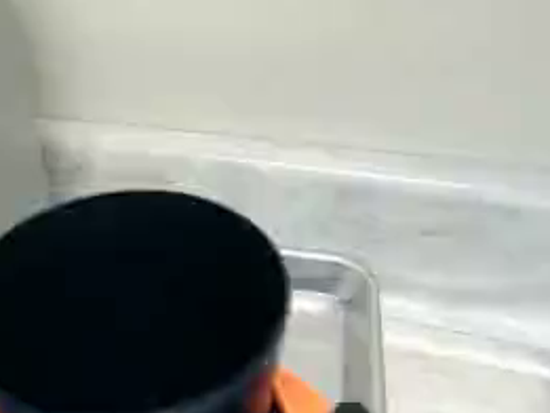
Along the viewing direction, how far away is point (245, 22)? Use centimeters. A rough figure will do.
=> 33
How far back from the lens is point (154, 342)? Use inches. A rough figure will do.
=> 7
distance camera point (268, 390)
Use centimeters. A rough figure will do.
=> 13
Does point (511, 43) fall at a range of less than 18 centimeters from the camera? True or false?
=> false
